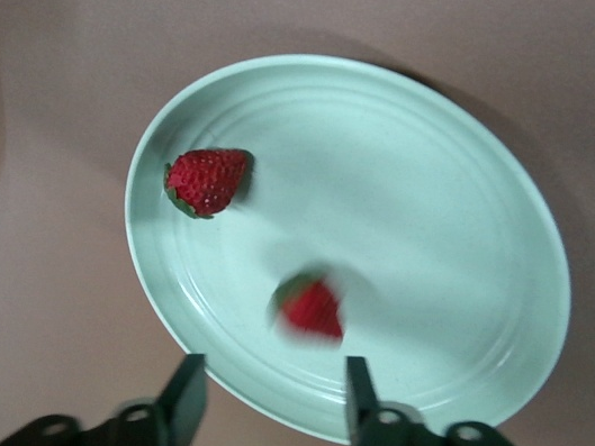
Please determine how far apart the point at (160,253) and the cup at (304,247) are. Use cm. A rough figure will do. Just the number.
Cup not visible

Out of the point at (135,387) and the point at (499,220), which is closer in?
point at (499,220)

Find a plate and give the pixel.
(522,212)

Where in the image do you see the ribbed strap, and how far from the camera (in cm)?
Can't see any ribbed strap

